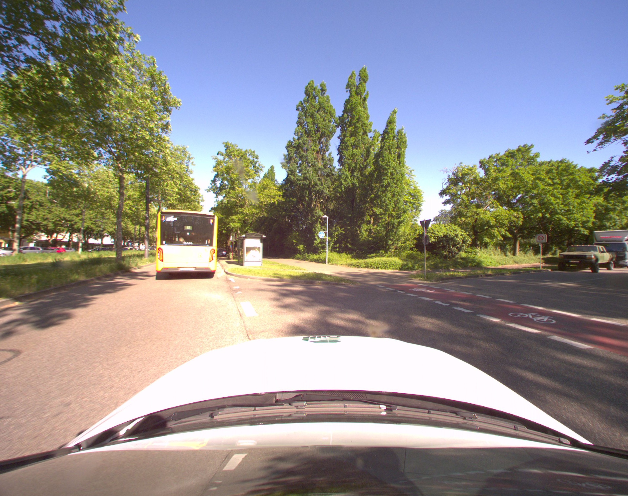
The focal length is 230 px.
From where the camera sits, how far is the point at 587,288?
981cm

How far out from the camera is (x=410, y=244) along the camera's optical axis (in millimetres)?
20780

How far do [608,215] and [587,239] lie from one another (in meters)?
17.9

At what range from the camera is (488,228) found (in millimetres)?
22037

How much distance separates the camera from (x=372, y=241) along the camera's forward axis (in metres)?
23.7

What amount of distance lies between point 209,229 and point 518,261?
29.6 m

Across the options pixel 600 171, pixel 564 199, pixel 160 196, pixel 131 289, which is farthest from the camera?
pixel 160 196

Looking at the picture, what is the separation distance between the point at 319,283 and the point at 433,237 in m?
14.4

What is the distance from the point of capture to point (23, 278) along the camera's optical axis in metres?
7.99

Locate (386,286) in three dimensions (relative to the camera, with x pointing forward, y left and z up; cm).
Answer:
(985, -283, -166)

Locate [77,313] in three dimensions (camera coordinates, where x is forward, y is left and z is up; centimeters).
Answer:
(534, 549, -150)

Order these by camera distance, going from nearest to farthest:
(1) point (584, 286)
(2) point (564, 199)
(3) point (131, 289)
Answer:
(3) point (131, 289)
(1) point (584, 286)
(2) point (564, 199)

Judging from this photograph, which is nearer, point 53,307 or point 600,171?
point 53,307

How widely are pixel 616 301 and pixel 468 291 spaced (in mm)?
4004

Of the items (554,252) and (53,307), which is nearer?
(53,307)

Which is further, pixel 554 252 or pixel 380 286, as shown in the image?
pixel 554 252

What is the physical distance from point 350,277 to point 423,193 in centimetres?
2256

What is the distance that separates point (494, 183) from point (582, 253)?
27.3 ft

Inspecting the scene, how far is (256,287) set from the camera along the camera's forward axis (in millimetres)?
9282

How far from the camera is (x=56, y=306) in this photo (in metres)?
5.98

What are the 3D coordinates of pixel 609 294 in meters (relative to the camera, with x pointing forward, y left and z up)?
(8.57, -10.60, -1.72)

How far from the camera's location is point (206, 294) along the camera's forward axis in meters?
7.70

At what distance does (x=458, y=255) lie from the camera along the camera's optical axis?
71.0ft
